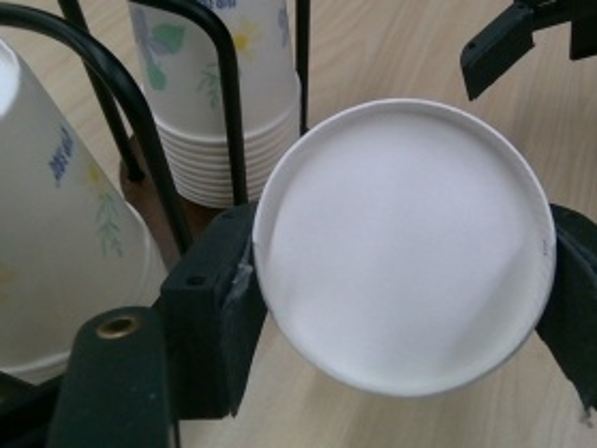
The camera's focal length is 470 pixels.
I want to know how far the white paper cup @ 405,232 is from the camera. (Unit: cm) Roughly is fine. approximately 9 cm
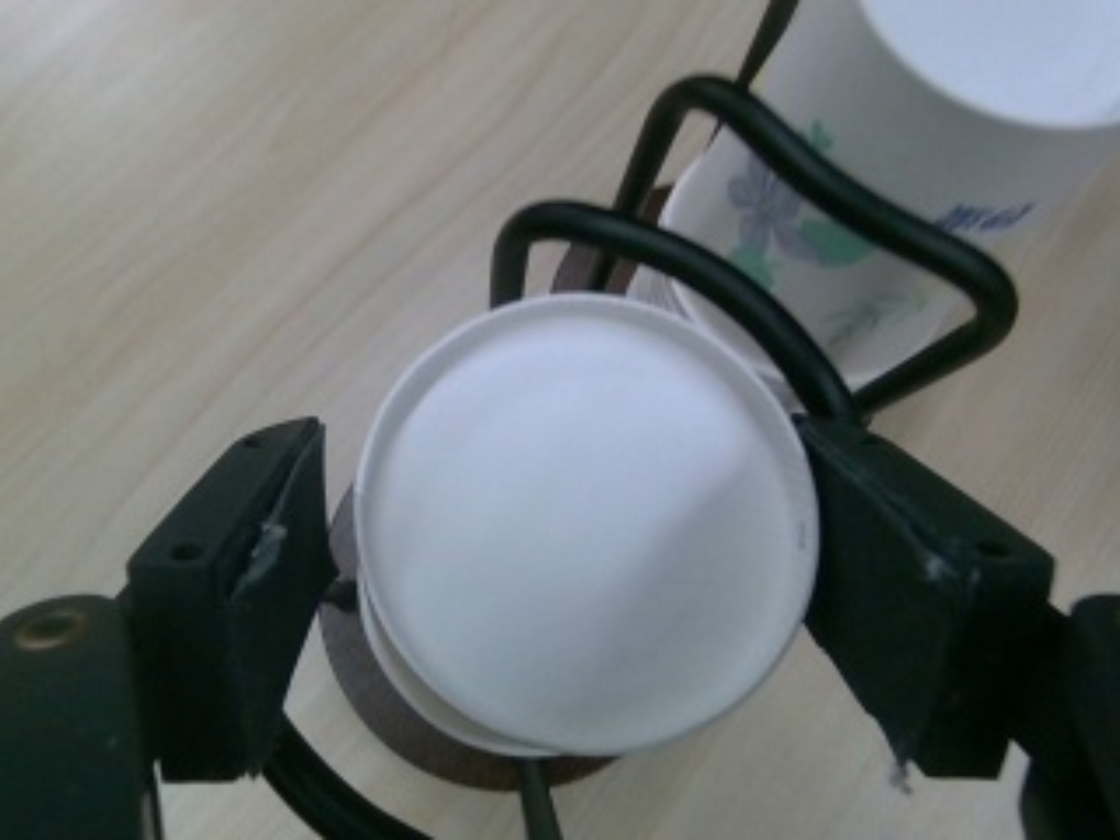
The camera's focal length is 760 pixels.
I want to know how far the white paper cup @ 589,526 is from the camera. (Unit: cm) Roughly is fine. approximately 8 cm
